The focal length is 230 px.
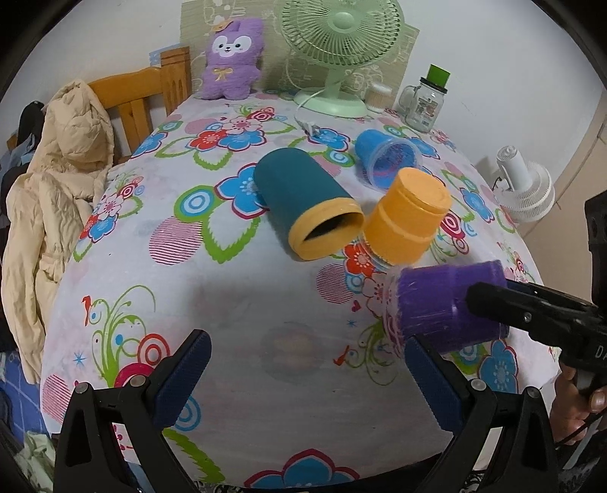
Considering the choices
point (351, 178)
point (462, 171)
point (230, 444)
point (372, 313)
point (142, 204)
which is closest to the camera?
point (230, 444)

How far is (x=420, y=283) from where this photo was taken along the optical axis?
136 millimetres

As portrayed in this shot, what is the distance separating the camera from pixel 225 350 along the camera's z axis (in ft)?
0.508

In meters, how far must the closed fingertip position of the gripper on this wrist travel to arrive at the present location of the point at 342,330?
0.058

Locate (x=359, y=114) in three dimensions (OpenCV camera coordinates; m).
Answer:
(0.119, -0.334, 0.431)

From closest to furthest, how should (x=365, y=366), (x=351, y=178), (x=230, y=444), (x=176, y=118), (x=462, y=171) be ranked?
(x=230, y=444), (x=365, y=366), (x=351, y=178), (x=176, y=118), (x=462, y=171)

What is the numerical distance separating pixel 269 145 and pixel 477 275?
0.308 meters

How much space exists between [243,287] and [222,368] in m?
0.068

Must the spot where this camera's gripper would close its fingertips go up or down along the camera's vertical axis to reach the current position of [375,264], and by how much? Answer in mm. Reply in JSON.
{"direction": "up", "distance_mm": 35}

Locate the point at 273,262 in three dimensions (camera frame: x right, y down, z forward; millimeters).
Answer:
(-28, -2, 201)

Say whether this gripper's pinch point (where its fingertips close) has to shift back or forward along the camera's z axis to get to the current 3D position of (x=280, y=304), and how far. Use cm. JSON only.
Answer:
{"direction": "forward", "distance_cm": 5.1}

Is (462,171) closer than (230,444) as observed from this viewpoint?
No

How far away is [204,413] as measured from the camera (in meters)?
0.127

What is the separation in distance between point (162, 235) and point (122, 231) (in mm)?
57

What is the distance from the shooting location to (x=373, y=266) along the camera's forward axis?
0.707 ft

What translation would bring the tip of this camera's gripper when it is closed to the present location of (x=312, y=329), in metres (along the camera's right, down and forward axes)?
(0.005, 0.015, 0.044)

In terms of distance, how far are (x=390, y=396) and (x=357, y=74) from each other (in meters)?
0.686

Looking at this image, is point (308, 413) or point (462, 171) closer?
point (308, 413)

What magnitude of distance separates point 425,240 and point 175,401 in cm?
20.4

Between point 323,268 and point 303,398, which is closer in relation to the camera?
point 303,398

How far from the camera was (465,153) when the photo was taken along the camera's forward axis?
2.123ft

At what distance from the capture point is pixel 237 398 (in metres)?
0.137

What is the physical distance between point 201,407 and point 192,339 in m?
0.074

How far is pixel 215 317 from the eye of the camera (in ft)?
0.548

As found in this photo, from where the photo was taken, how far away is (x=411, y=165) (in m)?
0.269

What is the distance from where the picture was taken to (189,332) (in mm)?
157

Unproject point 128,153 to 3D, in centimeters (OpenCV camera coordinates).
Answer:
(-59.4, -37.4, 54.2)
